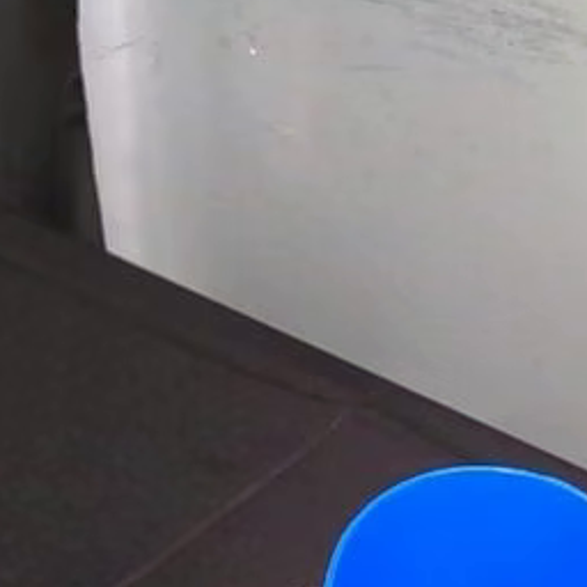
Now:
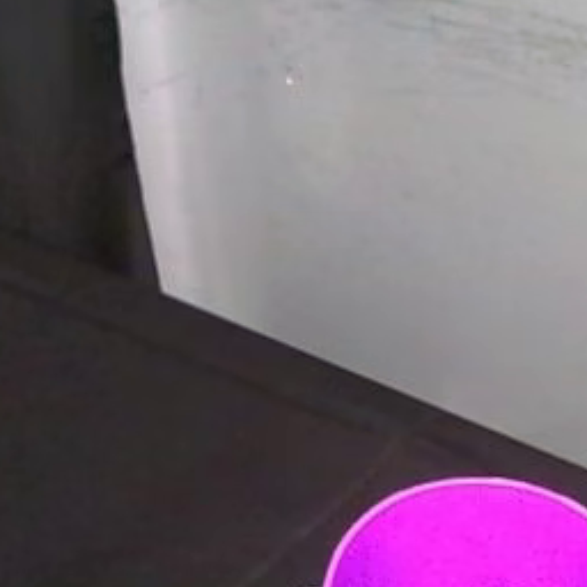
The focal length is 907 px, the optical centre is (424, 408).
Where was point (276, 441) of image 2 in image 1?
[217, 404]
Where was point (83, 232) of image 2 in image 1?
[27, 193]
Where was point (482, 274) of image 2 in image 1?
[440, 259]
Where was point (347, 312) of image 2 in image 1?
[299, 294]
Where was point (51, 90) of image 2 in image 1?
[1, 41]
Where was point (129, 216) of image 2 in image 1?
[77, 179]
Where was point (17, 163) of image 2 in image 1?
out of view
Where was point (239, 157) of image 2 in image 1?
[196, 127]
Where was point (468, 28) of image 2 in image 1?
[439, 5]
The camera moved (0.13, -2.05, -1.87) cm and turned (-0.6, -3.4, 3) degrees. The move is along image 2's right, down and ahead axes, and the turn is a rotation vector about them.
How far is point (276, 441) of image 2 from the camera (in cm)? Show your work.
In image 1: (217, 404)
Lens distortion: small
Corrected for the turn = (217, 404) rotated by (0.6, 3.4, -3) degrees = (273, 404)
Parallax in y = 404 - 441 = -37 px
Pixels from centre = 404 - 408 = -4 px
Depth = (focal length × move down - pixels from centre × move ahead) / parallax = (907 × (-2.05) - (-4) × (-1.87)) / (-37) = (-1859.35 - 7.48) / (-37) = -1866.83 / (-37) = 50.5 cm
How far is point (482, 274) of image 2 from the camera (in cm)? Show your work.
In image 1: (440, 259)
Lens distortion: small
Corrected for the turn = (440, 259) rotated by (0.6, 3.4, -3) degrees = (486, 247)
Parallax in y = 247 - 274 = -27 px
Pixels from centre = 247 - 408 = -161 px
Depth = (focal length × move down - pixels from centre × move ahead) / parallax = (907 × (-2.05) - (-161) × (-1.87)) / (-27) = (-1859.35 - 301.07) / (-27) = -2160.42 / (-27) = 80.0 cm
